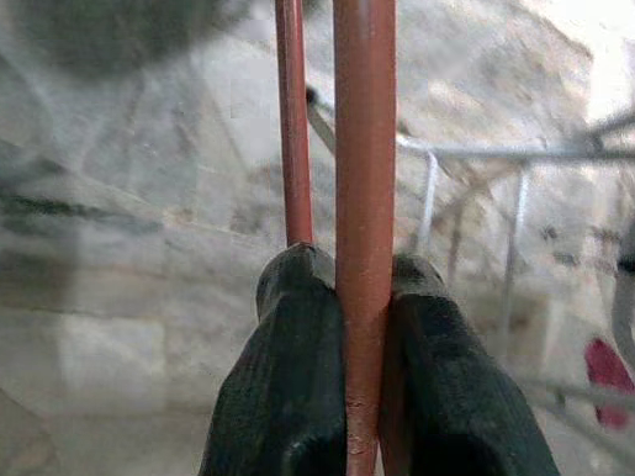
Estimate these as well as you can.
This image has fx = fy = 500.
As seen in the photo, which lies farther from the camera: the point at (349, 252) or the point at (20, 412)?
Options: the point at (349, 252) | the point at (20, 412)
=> the point at (20, 412)
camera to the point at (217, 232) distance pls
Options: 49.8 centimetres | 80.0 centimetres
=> 80.0 centimetres
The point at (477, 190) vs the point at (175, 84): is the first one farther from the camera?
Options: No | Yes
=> Yes
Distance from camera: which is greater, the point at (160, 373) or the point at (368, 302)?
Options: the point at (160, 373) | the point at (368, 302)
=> the point at (160, 373)
